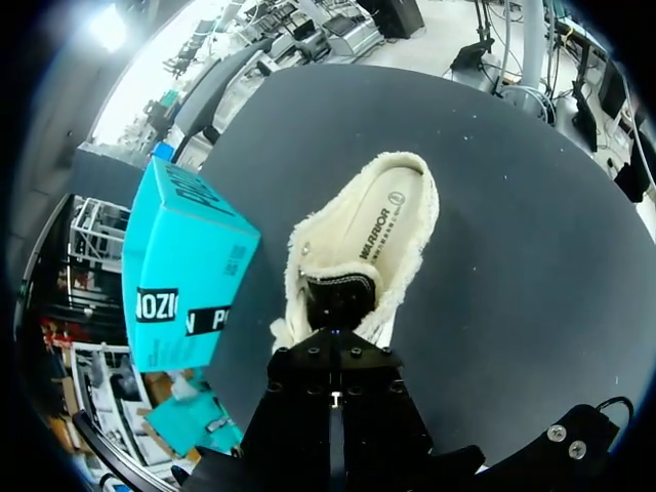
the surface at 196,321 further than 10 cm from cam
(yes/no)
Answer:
yes
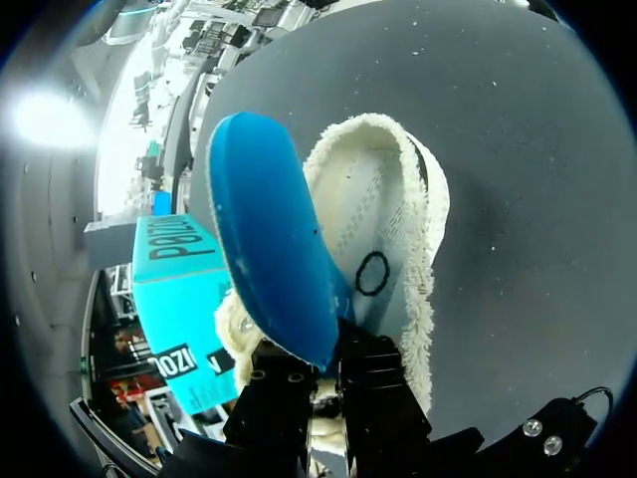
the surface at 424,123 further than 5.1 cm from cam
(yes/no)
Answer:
yes
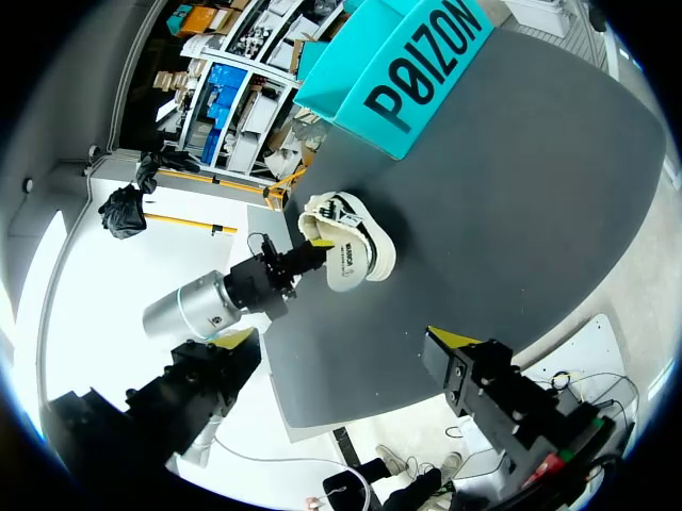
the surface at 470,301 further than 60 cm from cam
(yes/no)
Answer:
no
